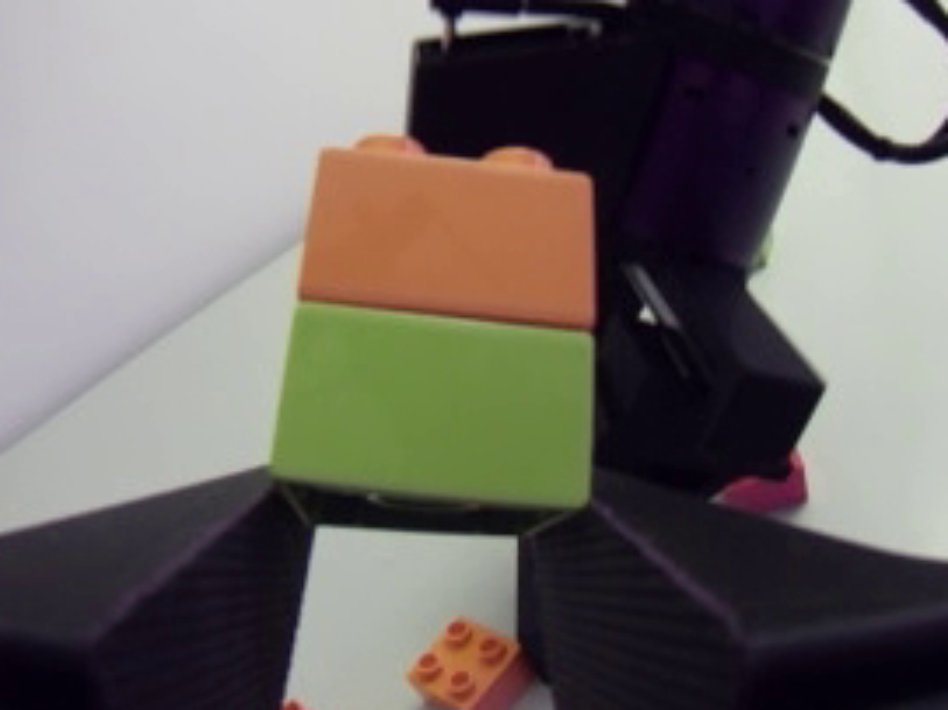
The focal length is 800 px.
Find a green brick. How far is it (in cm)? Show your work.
Position in the image: (432, 403)
Edges: (285, 391), (588, 424)
Span in pixels = √((588 − 285)² + (424 − 391)²) = 305 px
True span ≈ 3.3 cm
Depth = focal length × true span / span in pixels = 800 × 3.3 / 305 = 8.7 cm
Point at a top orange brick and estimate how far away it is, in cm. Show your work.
Position in the image: (439, 236)
Edges: (313, 213), (588, 243)
Span in pixels = √((588 − 313)² + (243 − 213)²) = 277 px
True span ≈ 3.2 cm
Depth = focal length × true span / span in pixels = 800 × 3.2 / 277 = 9.2 cm
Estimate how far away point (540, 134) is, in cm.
19.5
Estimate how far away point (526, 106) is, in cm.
19.3
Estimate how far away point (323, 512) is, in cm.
10.2
